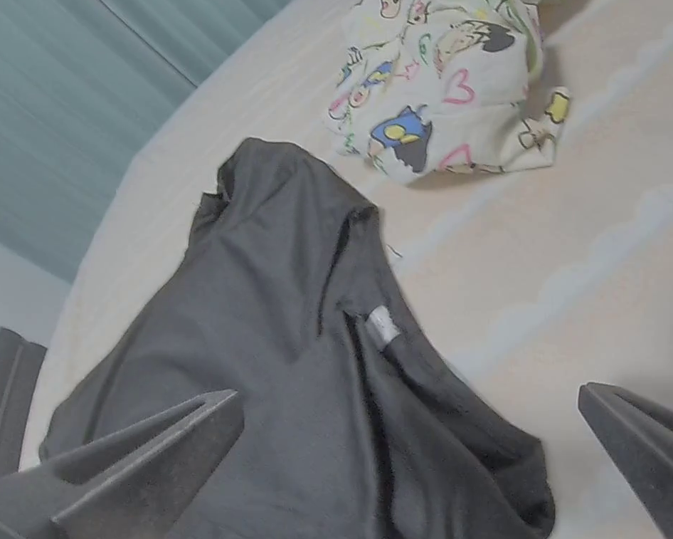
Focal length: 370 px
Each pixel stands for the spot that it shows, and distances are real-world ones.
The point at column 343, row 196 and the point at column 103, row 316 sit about 0.516 meters from each other.
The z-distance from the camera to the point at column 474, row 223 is 0.189 meters.
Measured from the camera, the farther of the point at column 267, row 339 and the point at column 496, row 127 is the point at column 267, row 339.
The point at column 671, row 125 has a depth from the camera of 0.126 meters.
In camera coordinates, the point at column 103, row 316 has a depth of 0.575 meters.
